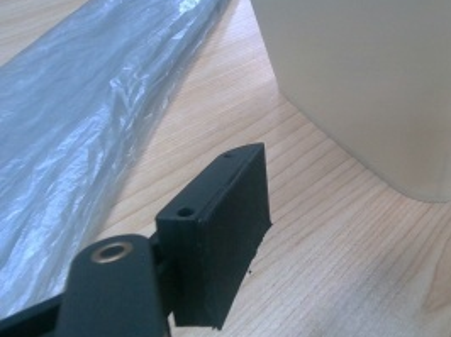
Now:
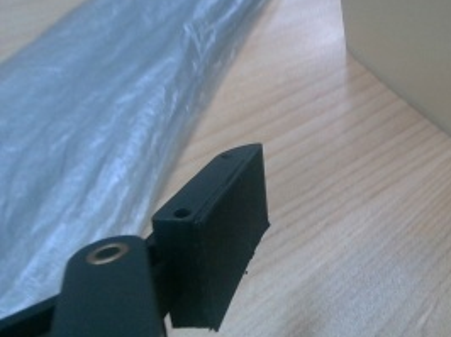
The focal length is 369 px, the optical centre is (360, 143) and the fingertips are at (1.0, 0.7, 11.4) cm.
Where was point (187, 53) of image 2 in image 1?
[113, 110]
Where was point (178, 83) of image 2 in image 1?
[103, 143]
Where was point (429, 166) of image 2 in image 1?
[355, 206]
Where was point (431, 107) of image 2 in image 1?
[356, 146]
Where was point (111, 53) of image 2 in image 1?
[36, 114]
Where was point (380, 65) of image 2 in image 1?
[309, 106]
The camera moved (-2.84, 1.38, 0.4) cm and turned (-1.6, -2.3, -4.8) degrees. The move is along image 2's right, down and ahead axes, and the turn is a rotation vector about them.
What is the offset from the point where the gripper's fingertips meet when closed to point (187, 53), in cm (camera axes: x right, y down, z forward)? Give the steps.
Same point in image 1: (113, 110)
Lens distortion: small
Without the rotation = (113, 110) rotated by (1.6, 2.3, 4.8) degrees = (137, 81)
Parallax in x = 137 - 187 = -50 px
Pixels from centre = 137 - 360 = -223 px
Depth = (focal length * move right - pixels from centre * move ahead) / parallax = (369 * (-2.84) - (-223) * 0.4) / (-50) = (-1047.96 - (-89.2)) / (-50) = -958.76 / (-50) = 19.2 cm
Right of the camera ≈ -9.1 cm
Down from the camera ≈ -4.8 cm
From the fingertips = (right, down, depth) - fingertips = (-9.1, -4.8, 19.2) - (1.0, 0.7, 11.4) = (-10.1, -5.5, 7.8) cm
Between the fingers? no
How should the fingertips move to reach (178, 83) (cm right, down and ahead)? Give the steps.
Same point in image 1: (103, 143)
Lens distortion: small
Without the rotation = (103, 143) rotated by (1.6, 2.3, 4.8) degrees = (125, 112)
Parallax in x = 125 - 178 = -53 px
Pixels from centre = 125 - 360 = -235 px
Depth = (focal length * move right - pixels from centre * move ahead) / parallax = (369 * (-2.84) - (-235) * 0.4) / (-53) = (-1047.96 - (-94)) / (-53) = -953.96 / (-53) = 18.0 cm
Right of the camera = (x - centre x) * depth / focal length = (178 - 360) * 18.0 / 369 = -8.9 cm
Down from the camera = (y - centre y) * depth / focal length = (83 - 143) * 18.0 / 369 = -2.9 cm
From the fingertips = (right, down, depth) - fingertips = (-8.9, -2.9, 18.0) - (1.0, 0.7, 11.4) = (-9.9, -3.6, 6.6) cm
Between the fingers? no
